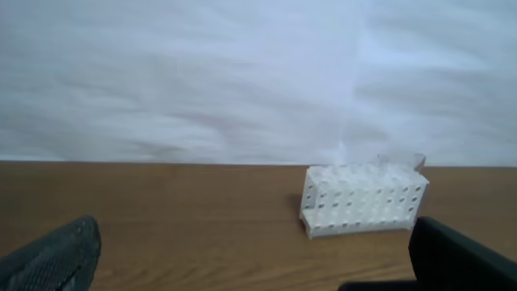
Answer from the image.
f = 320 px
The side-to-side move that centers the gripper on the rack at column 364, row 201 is 0.16 metres right.
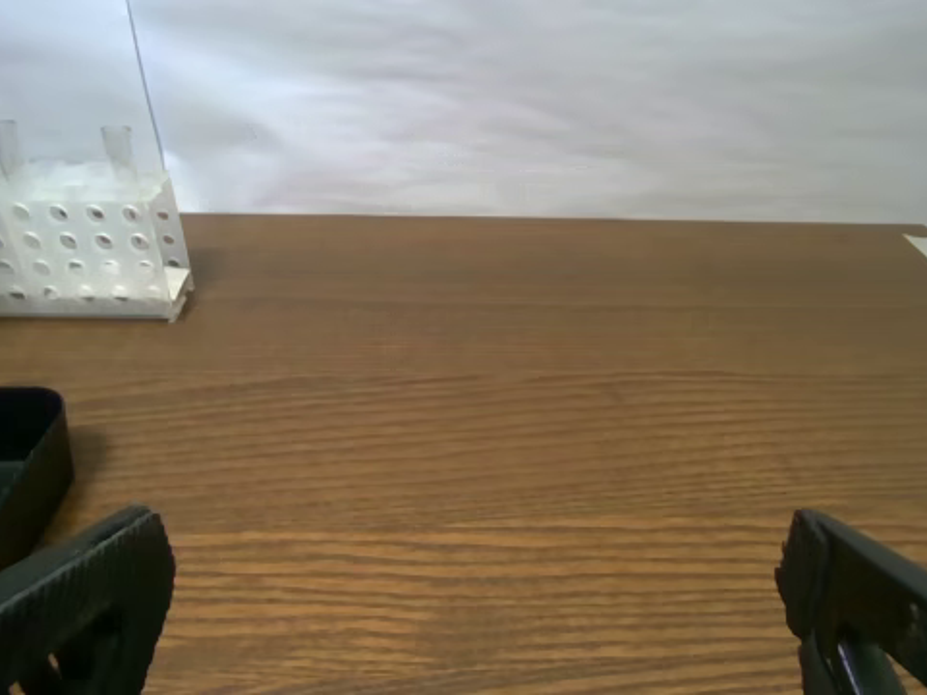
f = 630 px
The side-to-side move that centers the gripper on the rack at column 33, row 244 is 0.30 metres left.
